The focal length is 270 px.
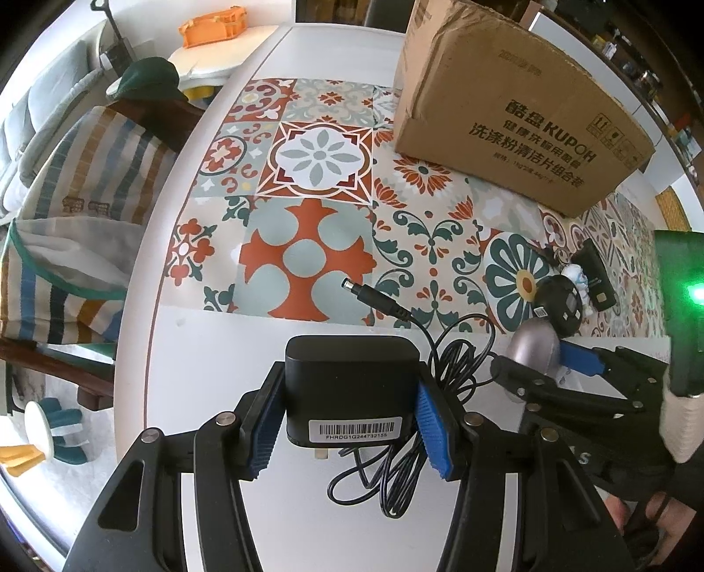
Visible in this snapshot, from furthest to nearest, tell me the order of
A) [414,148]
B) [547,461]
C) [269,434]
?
[414,148], [269,434], [547,461]

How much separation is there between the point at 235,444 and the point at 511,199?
0.29 meters

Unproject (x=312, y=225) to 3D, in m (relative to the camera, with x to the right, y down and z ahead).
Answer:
(-0.026, -0.052, 0.186)

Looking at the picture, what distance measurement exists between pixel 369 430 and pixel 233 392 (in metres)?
0.10

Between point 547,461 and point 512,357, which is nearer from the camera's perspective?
point 547,461

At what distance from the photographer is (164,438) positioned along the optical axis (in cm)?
6.2

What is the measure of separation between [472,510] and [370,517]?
0.14 m

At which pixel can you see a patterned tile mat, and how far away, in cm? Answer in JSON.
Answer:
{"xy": [308, 185], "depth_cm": 19.6}

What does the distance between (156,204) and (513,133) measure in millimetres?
295

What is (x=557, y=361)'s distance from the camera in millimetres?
149

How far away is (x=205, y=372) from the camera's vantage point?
15.1 centimetres

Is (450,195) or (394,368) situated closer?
(394,368)

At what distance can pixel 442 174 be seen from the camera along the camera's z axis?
21.7 cm

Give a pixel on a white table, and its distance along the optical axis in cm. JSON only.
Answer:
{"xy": [211, 352], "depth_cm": 15.5}

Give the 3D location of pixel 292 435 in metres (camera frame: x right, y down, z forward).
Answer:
(-0.022, 0.053, 0.095)

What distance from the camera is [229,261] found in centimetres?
17.2

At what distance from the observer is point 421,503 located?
14.2 cm

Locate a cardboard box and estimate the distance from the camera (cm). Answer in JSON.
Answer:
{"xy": [519, 110], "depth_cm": 13.1}

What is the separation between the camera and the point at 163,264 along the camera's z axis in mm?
165

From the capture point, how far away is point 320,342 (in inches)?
4.11
